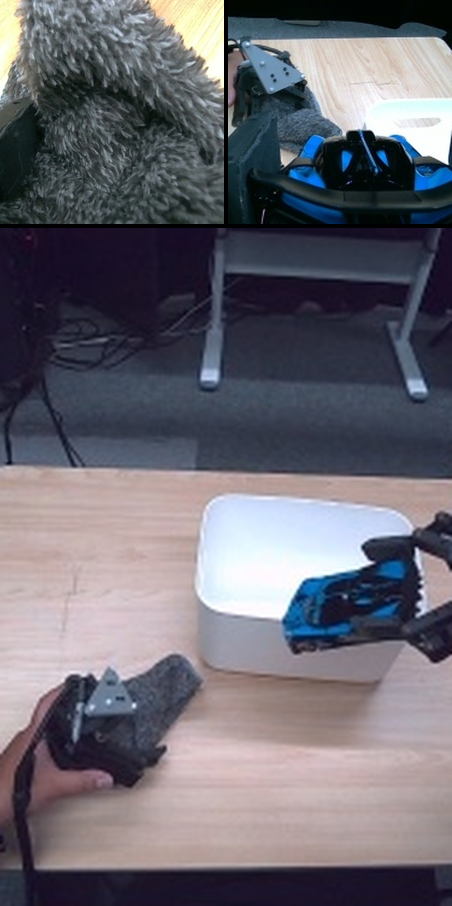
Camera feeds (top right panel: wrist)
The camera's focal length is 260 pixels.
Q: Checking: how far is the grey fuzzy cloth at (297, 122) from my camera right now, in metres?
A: 0.386 metres
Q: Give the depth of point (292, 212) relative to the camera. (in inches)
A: 2.7 inches
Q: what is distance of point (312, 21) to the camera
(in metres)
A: 1.635 metres
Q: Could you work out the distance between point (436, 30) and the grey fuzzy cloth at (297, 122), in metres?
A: 1.713 metres
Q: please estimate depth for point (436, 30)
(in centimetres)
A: 181.4 centimetres
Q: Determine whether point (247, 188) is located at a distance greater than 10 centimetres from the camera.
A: no
